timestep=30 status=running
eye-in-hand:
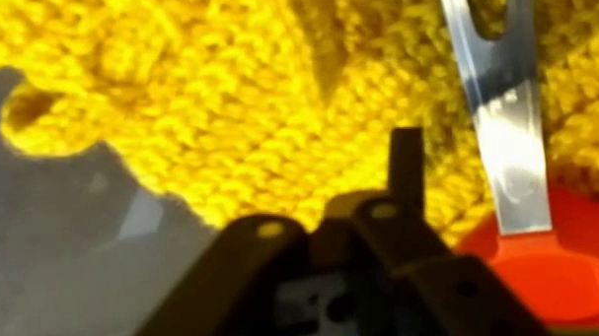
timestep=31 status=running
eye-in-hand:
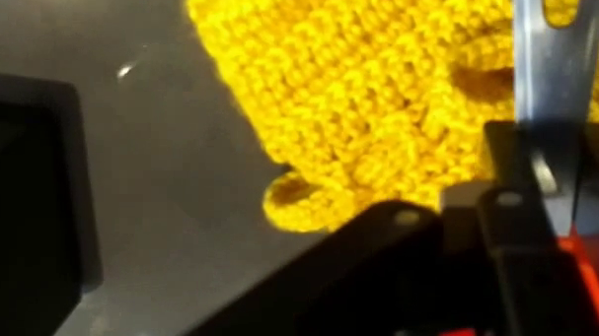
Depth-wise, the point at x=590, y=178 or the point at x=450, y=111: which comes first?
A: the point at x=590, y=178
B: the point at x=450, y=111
A
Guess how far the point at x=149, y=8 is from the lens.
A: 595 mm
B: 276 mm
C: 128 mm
B
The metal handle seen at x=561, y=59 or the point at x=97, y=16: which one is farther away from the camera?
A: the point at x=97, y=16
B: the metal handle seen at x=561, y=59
A
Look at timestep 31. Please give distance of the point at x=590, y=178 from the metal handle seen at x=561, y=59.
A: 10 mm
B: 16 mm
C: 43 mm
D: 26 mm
D
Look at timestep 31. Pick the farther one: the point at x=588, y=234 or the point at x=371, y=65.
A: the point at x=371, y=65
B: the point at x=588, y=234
A
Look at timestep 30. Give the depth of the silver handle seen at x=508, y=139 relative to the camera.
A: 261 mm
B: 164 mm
B
